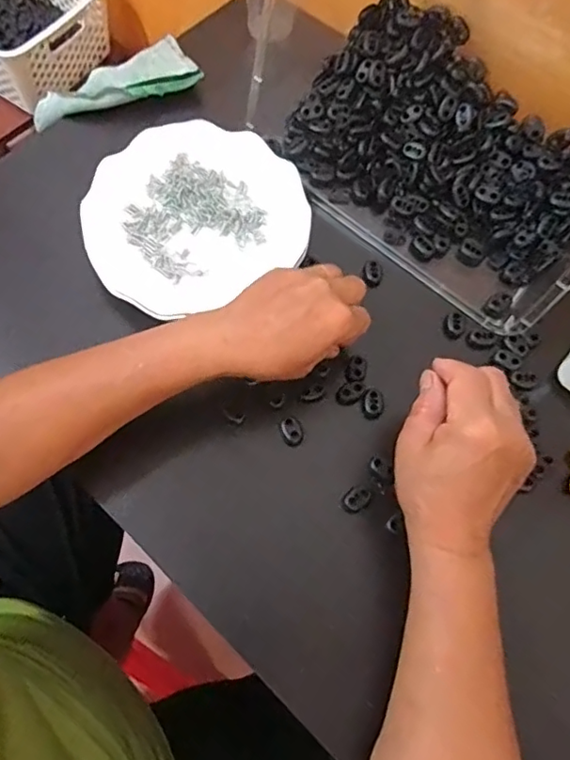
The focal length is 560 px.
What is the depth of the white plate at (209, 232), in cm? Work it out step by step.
Endpoints: (79, 216), (311, 216)
Real size ≈ 19.8 cm
Apparent size = 311 - 79 = 232 px
Depth = focal length * real size / apparent size = 560 * 19.8 / 232 = 47.8 cm
